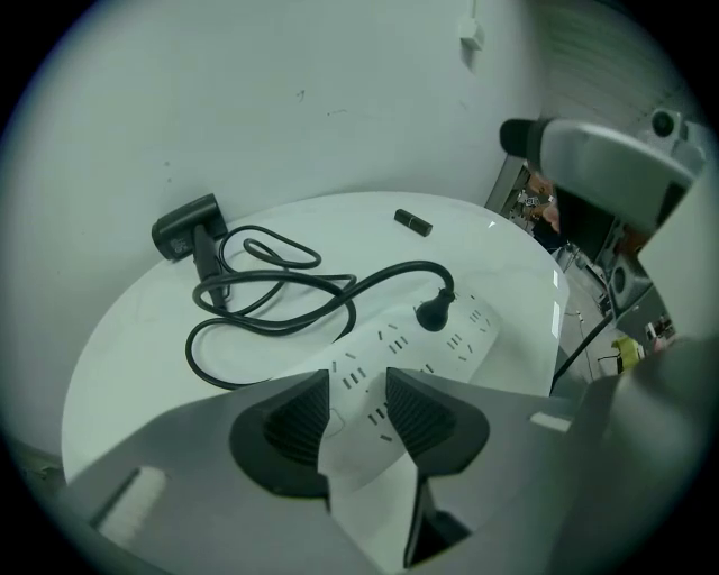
larger camera distance point (x=367, y=298) or point (x=383, y=155) - point (x=383, y=155)
camera range to point (x=320, y=175) - 32.6 cm
black plug pixel - (x=435, y=312)
